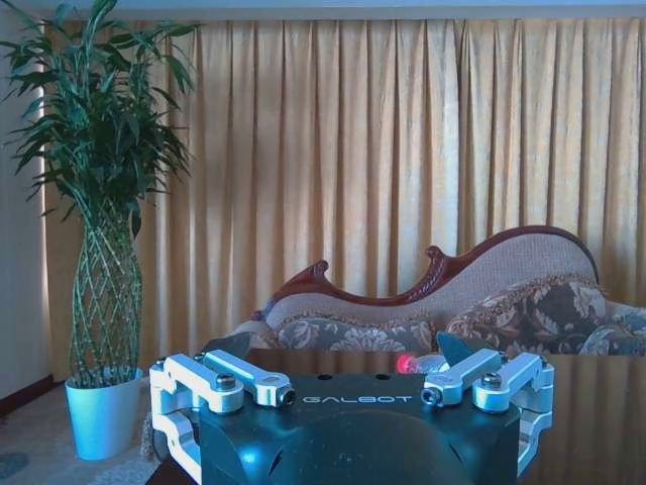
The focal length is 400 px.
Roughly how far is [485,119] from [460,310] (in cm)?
130.5

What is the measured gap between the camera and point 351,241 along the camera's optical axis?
99.10 inches

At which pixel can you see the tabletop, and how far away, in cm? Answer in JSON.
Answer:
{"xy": [591, 405], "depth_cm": 56.9}

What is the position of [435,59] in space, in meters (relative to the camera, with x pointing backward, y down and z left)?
(-2.443, -1.164, -0.681)

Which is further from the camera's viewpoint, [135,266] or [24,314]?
[24,314]

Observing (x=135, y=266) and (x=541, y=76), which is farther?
(x=541, y=76)

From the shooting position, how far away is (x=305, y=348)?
5.498ft

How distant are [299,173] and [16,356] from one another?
2.010m

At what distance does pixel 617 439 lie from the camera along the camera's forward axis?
485 mm

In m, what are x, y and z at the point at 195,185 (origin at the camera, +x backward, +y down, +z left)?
(-2.532, -0.397, 0.828)

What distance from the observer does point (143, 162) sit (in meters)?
1.865

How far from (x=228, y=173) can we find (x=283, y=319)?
1127 mm

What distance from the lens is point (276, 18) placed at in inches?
95.59

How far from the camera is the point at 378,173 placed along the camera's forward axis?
2494 millimetres

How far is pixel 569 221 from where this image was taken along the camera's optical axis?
8.162 ft

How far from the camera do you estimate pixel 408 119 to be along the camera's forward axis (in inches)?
97.28

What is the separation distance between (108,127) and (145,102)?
28.3cm
